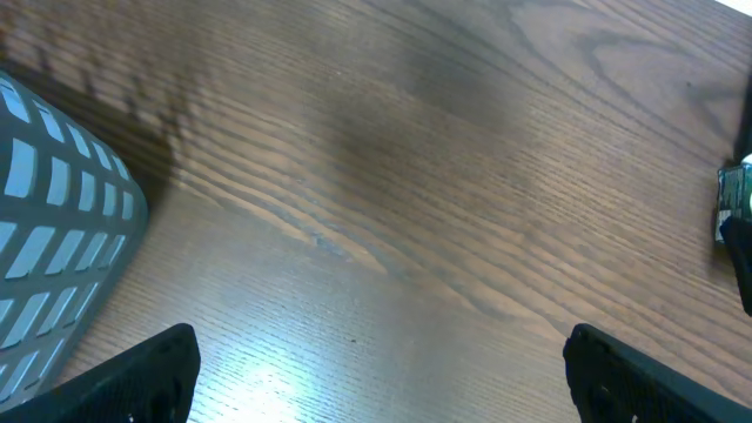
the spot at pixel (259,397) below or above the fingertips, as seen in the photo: below
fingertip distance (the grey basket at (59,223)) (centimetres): 17
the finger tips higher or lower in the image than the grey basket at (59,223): lower
